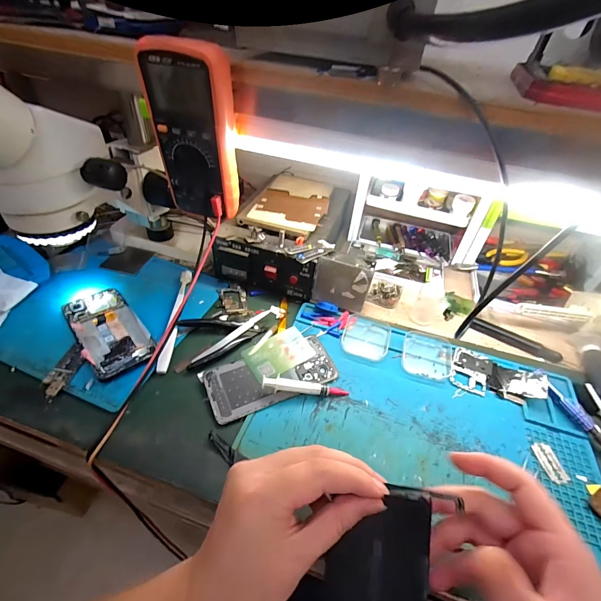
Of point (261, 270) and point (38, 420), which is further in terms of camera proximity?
point (261, 270)

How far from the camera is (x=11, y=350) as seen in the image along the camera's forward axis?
1.284 ft

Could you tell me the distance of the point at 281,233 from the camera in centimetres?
45.9

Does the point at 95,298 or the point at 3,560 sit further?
the point at 3,560

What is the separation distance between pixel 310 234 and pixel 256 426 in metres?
0.28

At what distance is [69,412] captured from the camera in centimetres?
34.7

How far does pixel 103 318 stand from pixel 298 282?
0.903 ft

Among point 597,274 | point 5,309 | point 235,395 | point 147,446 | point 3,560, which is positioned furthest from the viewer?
point 3,560

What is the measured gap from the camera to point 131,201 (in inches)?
18.04

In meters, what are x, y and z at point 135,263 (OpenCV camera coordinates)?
(-0.275, -0.062, 0.542)

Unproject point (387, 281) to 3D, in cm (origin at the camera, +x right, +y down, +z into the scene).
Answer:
(14.9, -3.3, 55.7)

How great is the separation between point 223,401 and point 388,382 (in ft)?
0.67

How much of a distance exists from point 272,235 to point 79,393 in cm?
31.5

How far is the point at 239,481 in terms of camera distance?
0.20m

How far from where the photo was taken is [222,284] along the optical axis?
52.2 cm

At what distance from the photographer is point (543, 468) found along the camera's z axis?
0.35m

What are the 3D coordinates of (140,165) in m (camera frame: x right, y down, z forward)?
(-0.219, -0.186, 0.444)

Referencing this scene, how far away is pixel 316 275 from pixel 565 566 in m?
0.37

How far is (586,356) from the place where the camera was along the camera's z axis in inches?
18.16

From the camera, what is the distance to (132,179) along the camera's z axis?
0.44m

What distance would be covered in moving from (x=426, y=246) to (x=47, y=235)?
596 millimetres

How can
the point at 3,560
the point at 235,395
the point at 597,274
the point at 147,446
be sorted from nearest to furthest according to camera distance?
the point at 147,446
the point at 235,395
the point at 597,274
the point at 3,560

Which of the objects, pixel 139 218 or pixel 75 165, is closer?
pixel 75 165
